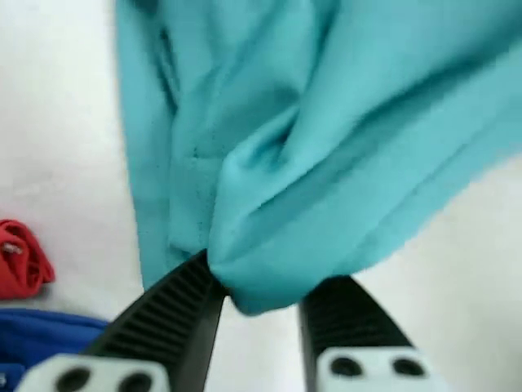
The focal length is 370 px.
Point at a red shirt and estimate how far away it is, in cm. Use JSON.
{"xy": [19, 261], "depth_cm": 14.1}
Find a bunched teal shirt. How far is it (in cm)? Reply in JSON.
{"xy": [327, 146], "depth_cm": 12.0}
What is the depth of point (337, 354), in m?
0.076
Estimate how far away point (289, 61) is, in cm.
12.5
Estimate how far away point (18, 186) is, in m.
0.156
